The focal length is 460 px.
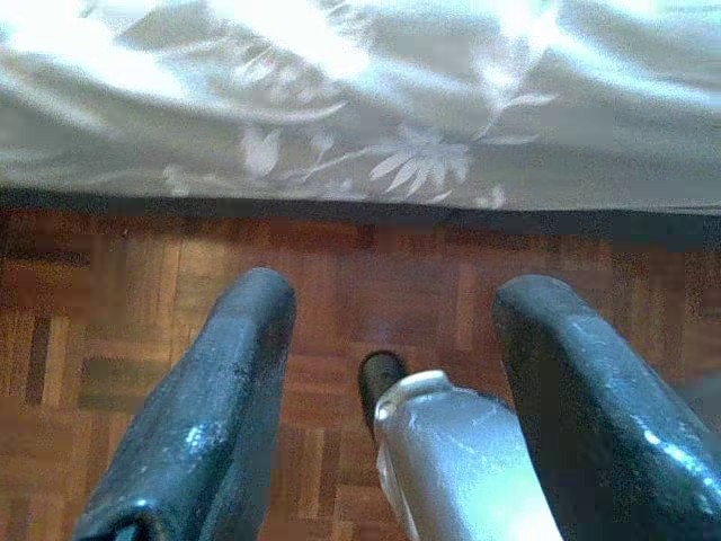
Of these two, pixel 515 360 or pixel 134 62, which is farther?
pixel 134 62

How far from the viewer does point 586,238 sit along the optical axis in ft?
2.13

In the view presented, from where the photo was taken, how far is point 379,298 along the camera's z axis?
652 millimetres

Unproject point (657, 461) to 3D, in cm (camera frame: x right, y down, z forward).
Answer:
(3.5, 2.2, 5.4)

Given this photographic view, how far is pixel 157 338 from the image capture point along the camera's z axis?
645mm

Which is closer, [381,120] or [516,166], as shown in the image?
[381,120]

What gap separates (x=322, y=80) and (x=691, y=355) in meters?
0.67

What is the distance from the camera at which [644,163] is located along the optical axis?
31.6 cm

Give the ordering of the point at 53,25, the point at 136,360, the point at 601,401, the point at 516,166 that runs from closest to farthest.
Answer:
the point at 601,401 → the point at 53,25 → the point at 516,166 → the point at 136,360

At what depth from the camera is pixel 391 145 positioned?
0.31 m

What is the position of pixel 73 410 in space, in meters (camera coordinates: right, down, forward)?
(-0.413, 0.190, 0.644)

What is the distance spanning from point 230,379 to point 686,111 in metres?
0.31

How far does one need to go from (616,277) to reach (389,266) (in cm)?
33.0

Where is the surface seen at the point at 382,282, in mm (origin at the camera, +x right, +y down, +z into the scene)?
(27, 8, 650)

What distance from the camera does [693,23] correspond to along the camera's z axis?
9.28 inches

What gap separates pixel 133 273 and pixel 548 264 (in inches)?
23.31

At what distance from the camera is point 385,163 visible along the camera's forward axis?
0.34m

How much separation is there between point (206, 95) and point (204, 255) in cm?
40.9

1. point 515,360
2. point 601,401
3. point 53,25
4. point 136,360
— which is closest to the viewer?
point 601,401

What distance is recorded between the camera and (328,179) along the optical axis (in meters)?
0.36

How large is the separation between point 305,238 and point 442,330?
235 millimetres

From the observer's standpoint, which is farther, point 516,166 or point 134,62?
point 516,166

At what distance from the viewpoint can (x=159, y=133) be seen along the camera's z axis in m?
0.29
